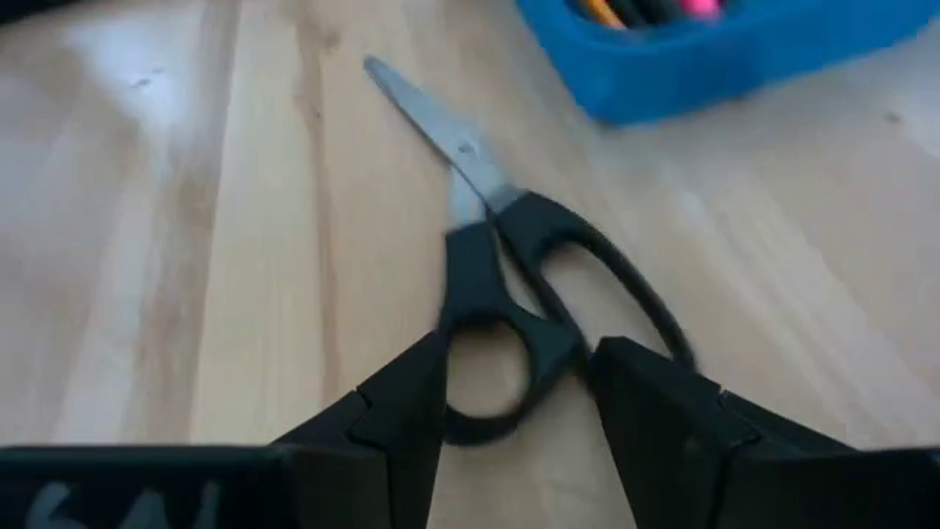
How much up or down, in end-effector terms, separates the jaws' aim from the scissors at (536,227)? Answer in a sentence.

Nudge it 1.5 centimetres up.

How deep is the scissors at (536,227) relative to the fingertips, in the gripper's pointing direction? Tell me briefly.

Roughly 4.6 centimetres ahead of the tips.

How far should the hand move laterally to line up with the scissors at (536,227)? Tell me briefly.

0.9 centimetres right to line up with the scissors at (536,227).

